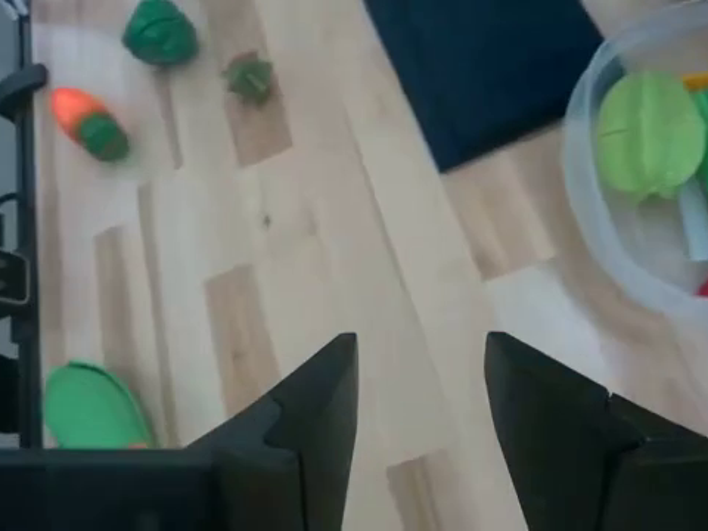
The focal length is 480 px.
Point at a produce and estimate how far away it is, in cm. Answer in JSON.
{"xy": [649, 130], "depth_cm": 23.6}
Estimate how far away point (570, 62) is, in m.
0.296
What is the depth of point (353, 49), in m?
0.362
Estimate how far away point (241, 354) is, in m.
0.311
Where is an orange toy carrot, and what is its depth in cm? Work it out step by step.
Pixel: (86, 120)
Edges: (55, 89), (123, 157)
Span in pixels = √((123 − 55)² + (157 − 89)²) = 96 px
Real span ≈ 8.0 cm
Distance from the camera = focal length × real span ÷ span in pixels = 480 × 8.0 ÷ 96 = 40.0 cm
